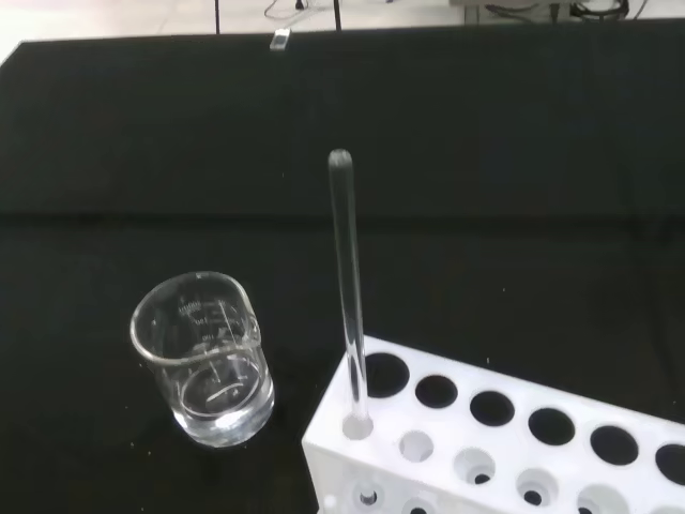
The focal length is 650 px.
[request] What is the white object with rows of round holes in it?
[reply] It is a test tube rack.
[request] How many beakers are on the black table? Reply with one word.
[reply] One
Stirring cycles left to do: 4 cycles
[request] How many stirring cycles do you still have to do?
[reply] I still have 4 stirring cycles to do.
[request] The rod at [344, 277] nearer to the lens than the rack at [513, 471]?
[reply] yes
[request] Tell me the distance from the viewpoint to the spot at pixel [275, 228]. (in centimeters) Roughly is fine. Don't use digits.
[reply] fifty-six centimetres
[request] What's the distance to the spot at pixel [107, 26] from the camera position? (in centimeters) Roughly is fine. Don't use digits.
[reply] two hundred fifty-one centimetres
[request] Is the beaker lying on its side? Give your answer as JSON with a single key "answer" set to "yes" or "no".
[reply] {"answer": "no"}
